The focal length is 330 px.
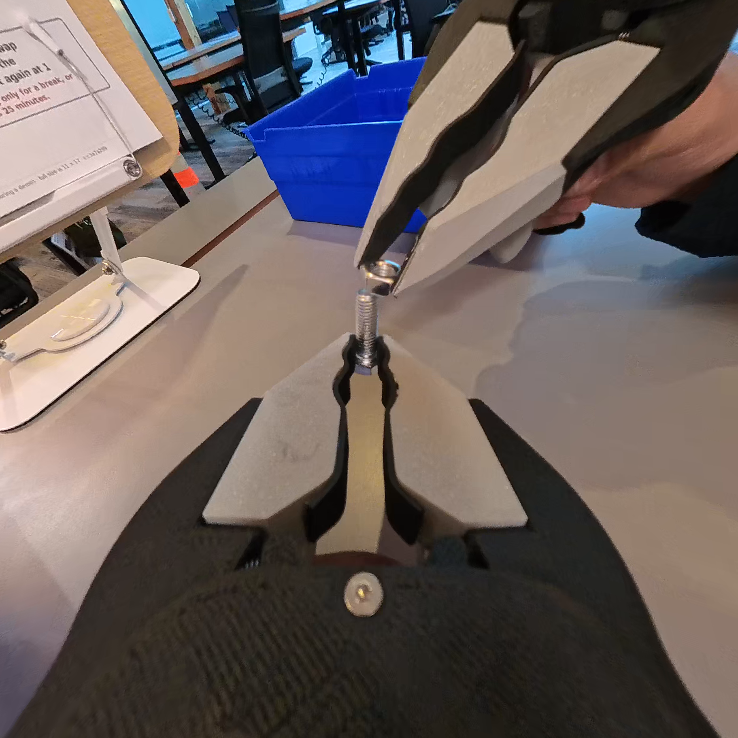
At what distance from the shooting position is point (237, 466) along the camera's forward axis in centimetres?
7.5

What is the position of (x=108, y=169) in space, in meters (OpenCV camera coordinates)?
(-0.199, -0.153, 0.247)

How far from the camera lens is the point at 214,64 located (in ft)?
6.987

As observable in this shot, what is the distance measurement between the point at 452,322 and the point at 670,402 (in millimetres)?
134

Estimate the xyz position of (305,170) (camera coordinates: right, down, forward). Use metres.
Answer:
(-0.066, -0.208, 0.340)

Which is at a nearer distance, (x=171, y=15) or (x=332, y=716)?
(x=332, y=716)

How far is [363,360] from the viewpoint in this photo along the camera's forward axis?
139 millimetres

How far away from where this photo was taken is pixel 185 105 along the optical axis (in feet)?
7.425

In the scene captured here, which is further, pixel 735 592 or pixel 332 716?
pixel 735 592

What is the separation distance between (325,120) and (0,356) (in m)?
0.445

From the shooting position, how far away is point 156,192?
126.31 inches

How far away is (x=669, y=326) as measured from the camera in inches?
8.21

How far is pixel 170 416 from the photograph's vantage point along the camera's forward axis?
0.811 ft

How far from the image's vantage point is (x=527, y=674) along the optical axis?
0.043 meters

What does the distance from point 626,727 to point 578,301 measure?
250mm

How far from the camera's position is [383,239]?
130 millimetres

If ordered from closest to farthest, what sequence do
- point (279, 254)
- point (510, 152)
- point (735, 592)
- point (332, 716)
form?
point (332, 716) → point (510, 152) → point (735, 592) → point (279, 254)

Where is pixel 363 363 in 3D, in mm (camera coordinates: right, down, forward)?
(-2, -3, 139)

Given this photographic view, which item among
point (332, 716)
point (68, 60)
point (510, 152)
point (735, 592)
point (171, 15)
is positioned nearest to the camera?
point (332, 716)

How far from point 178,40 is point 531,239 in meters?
7.283

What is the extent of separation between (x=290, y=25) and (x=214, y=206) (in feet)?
11.991

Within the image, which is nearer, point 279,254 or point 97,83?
point 97,83

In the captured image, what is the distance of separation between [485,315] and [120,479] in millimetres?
283
